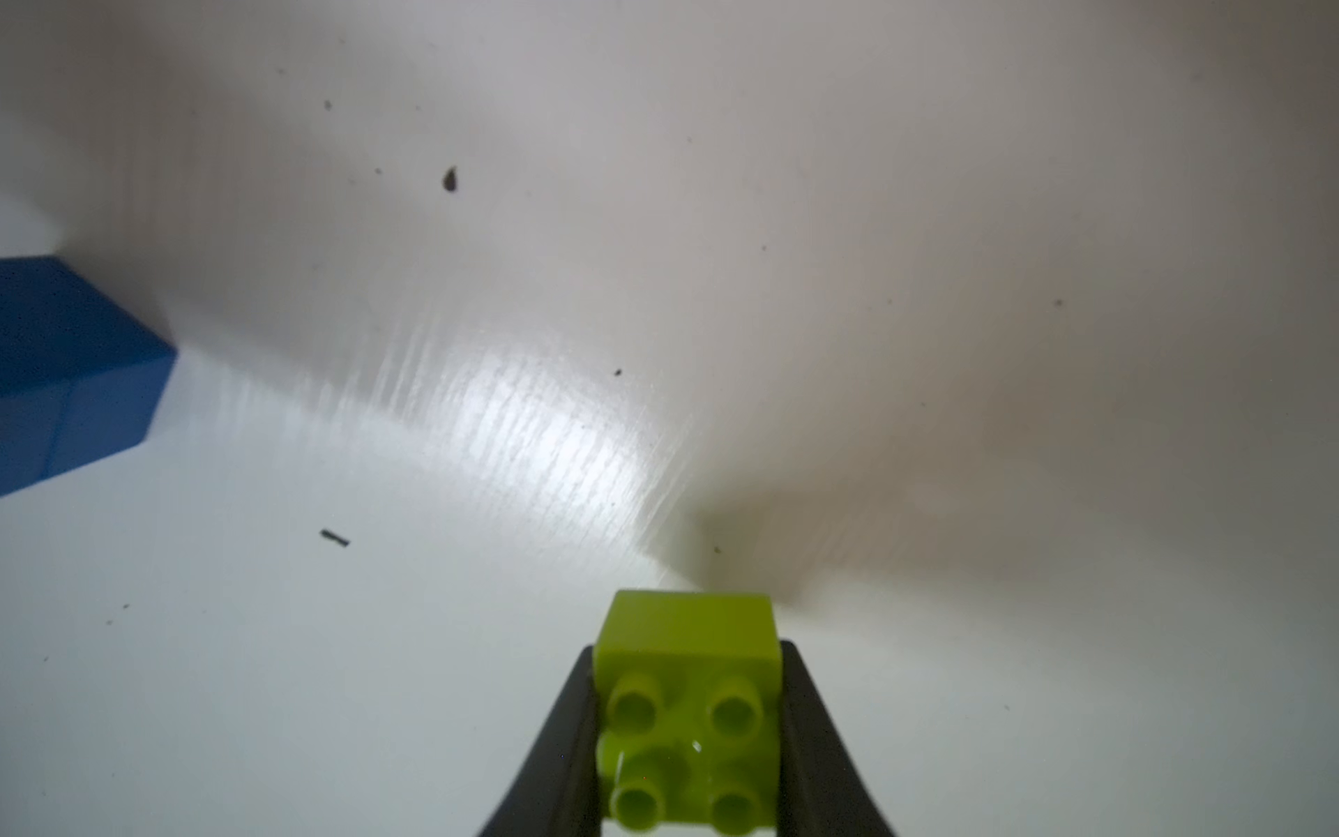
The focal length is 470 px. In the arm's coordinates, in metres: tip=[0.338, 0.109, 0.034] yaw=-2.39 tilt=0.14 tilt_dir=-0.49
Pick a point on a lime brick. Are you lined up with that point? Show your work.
Lime brick: at (685, 649)
Spot straight below the gripper: (678, 680)
Gap right in the image ≈ 0.001 m
Gap up in the image ≈ 0.019 m
Image right, in the arm's axes = (cos(yaw), sin(yaw)) = (cos(-2.39), sin(-2.39)) = (-0.731, -0.683)
Image up, in the arm's axes = (-sin(yaw), cos(yaw)) = (0.683, -0.731)
Move = gap right * image right + gap up * image up = 0.001 * (-0.731, -0.683) + 0.019 * (0.683, -0.731) = (0.012, -0.015) m
New position = tip + move = (0.338, 0.109) + (0.012, -0.015) = (0.350, 0.094) m
Length of the move = sqrt(0.012^2 + (-0.015)^2) = 0.019 m
Lined up (within 0.02 m)? 0.019 < 0.02, so yes
